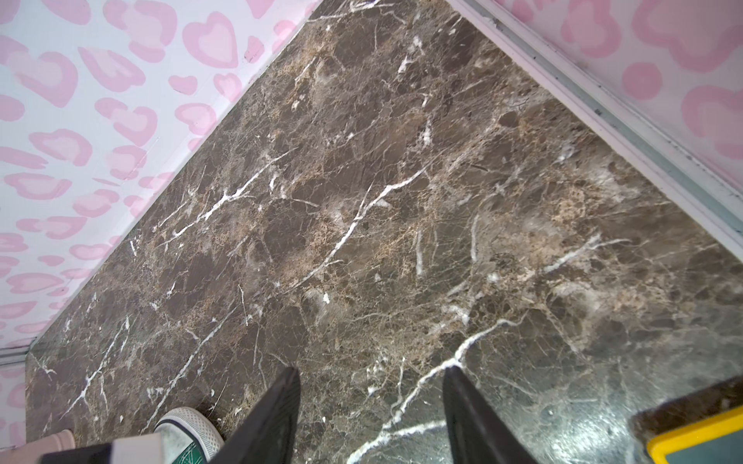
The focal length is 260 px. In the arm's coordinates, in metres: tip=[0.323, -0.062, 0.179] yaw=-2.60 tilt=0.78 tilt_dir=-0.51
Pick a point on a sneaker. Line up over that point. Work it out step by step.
Sneaker: pixel (192, 440)
Where the gripper would land: (446, 323)
Error right in the picture ≈ -0.303 m
Error up in the picture ≈ -0.140 m
Picture right, in the arm's axes = (cos(yaw), sin(yaw)) = (cos(-2.60), sin(-2.60)) = (-0.857, -0.516)
Picture up, in the arm's axes = (-sin(yaw), cos(yaw)) = (0.516, -0.857)
Move = error right * picture right + error up * picture up = -0.303 * (-0.857, -0.516) + (-0.140) * (0.516, -0.857) = (0.187, 0.276) m
New position = tip + move = (0.323, -0.062) + (0.187, 0.276) = (0.510, 0.214) m
Length of the move = sqrt(0.187^2 + 0.276^2) = 0.333 m
Already lined up (within 0.02 m)? 0.333 >= 0.02, so no
